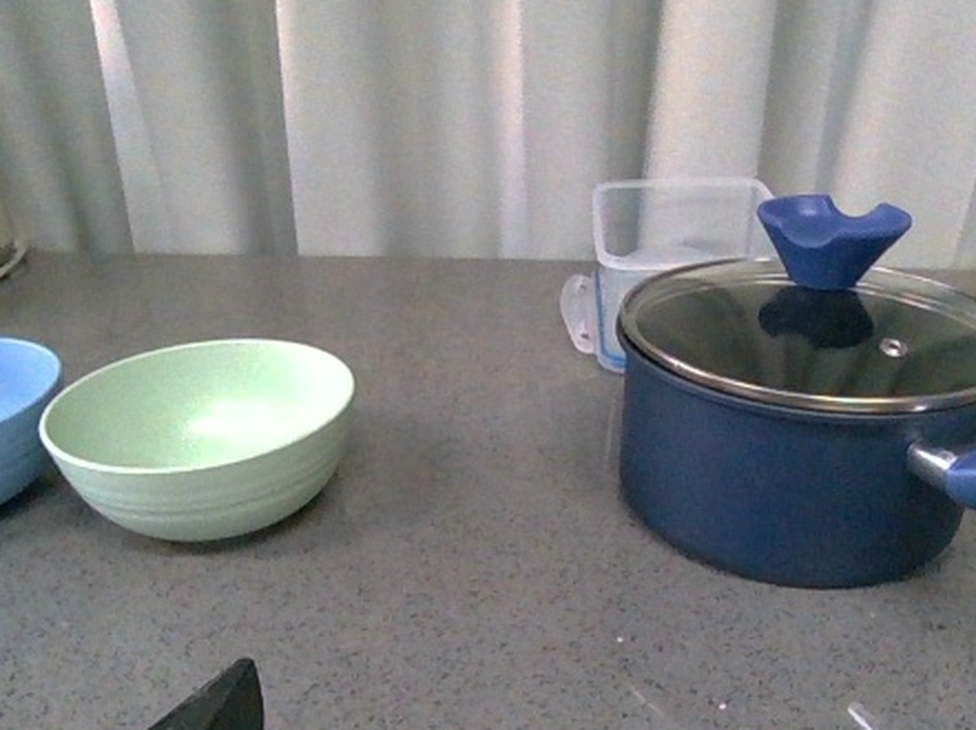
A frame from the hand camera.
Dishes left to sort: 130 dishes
<question>fingertips to the green bowl at (202, 434), forward component along the tool axis only?</question>
<answer>332 mm.</answer>
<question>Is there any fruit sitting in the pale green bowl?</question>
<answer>No, the pale green bowl looks empty.</answer>
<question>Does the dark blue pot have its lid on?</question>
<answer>Yes, it does.</answer>
<question>Is the green bowl at (202, 434) rightward of where the gripper currently is? True or false?</question>
<answer>False.</answer>
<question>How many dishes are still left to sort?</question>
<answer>130 dishes</answer>
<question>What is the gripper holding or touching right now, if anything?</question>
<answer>Nothing that can be seen.</answer>
